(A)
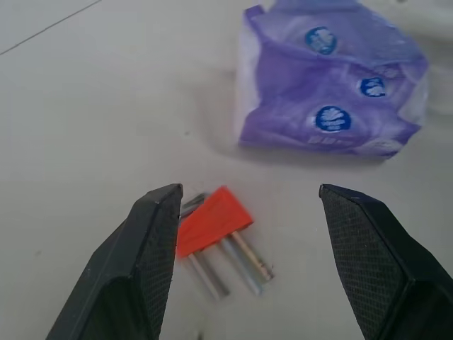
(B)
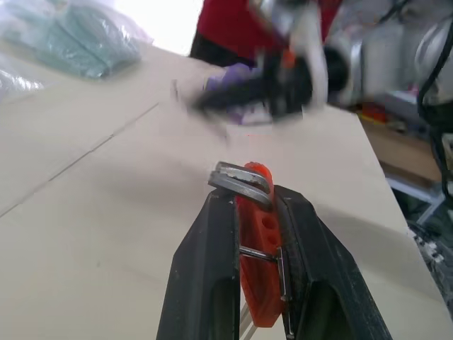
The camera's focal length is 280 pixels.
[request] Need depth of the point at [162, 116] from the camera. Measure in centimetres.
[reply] 41.2
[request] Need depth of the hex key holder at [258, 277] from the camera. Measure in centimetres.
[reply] 7.6
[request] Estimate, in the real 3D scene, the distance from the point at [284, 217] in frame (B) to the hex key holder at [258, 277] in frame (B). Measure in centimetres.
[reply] 1.8
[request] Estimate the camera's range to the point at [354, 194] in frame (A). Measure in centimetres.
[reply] 8.7
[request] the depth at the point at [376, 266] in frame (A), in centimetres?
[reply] 6.8
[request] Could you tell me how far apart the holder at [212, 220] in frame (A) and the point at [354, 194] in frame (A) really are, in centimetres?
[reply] 9.3
